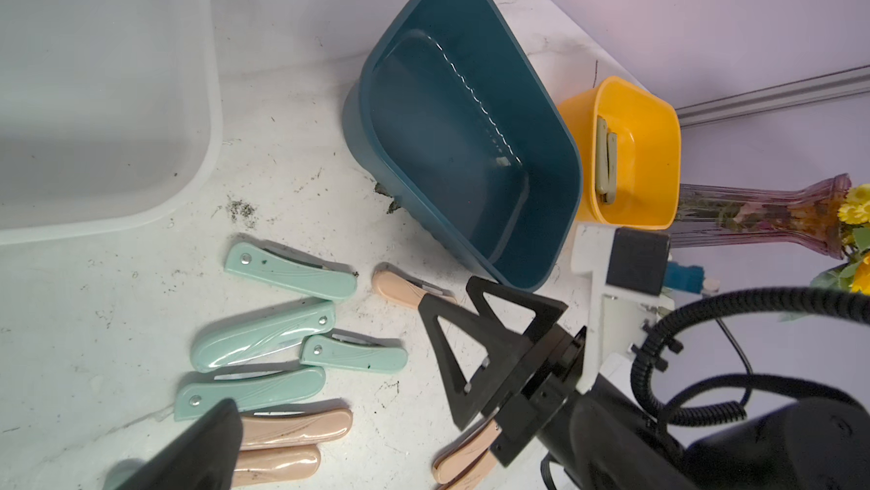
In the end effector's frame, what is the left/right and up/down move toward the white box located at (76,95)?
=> left: 186 mm / up: 69 mm
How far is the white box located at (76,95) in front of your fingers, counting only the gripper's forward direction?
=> about 134 mm
